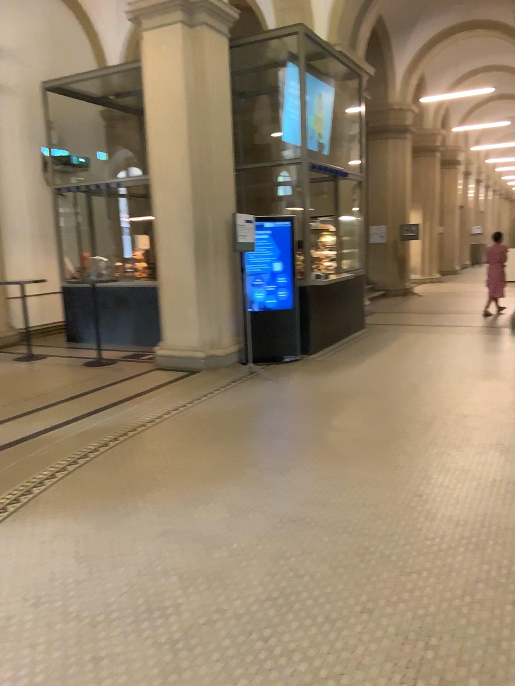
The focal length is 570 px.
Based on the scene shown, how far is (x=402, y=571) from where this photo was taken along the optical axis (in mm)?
2574

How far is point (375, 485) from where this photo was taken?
3.48 meters

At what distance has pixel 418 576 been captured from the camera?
2.53m

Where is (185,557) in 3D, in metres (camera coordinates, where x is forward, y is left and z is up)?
(2.75, 0.35, -1.04)

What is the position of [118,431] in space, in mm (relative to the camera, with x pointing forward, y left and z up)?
(4625, 1138, -733)

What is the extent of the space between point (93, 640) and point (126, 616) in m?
0.17

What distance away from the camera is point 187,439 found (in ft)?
14.5

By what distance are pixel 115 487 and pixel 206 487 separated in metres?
0.57

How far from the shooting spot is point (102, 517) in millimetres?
3186

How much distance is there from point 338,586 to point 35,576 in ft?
4.55

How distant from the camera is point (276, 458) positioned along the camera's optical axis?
13.0 ft

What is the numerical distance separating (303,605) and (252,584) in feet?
0.87

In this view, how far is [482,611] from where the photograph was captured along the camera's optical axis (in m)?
2.28

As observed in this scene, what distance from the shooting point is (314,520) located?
3082 millimetres

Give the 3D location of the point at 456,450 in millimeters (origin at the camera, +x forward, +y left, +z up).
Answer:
(3955, -1367, -757)

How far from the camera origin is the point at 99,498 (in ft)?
11.2
